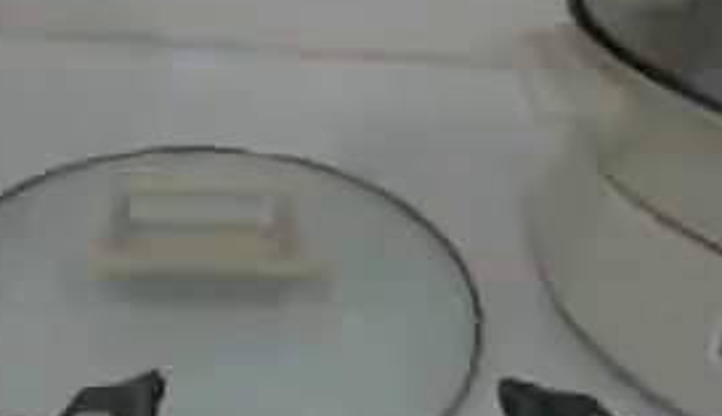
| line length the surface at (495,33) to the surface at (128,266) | 40.9 centimetres. |
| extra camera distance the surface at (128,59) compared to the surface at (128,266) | 26.7 centimetres. |
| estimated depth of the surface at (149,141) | 58.6 centimetres. |
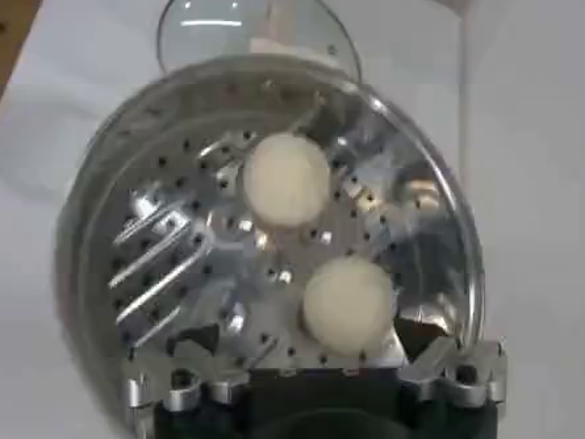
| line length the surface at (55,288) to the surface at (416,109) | 55.9 centimetres. |
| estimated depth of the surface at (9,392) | 38.5 centimetres. |
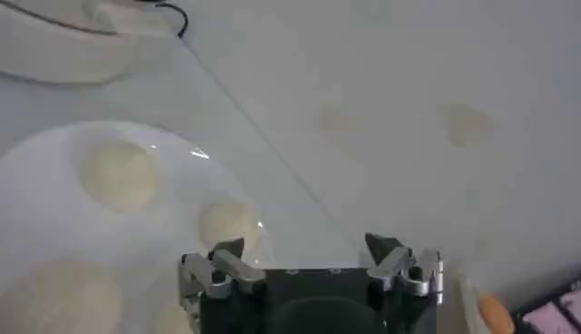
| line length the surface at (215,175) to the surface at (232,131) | 16.3 centimetres. |
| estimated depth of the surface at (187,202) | 39.6 centimetres. |
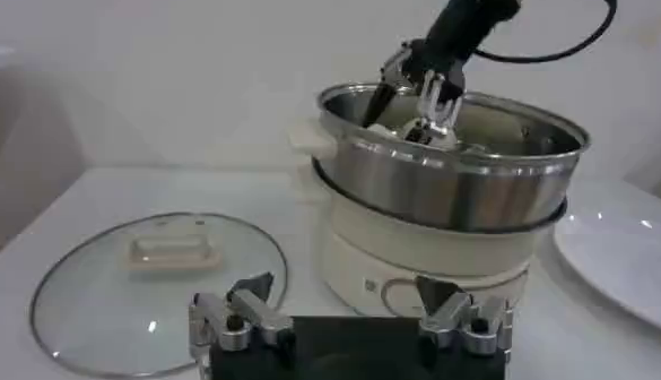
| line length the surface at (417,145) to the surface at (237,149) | 50.8 centimetres. |
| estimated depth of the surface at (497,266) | 36.9 centimetres. |
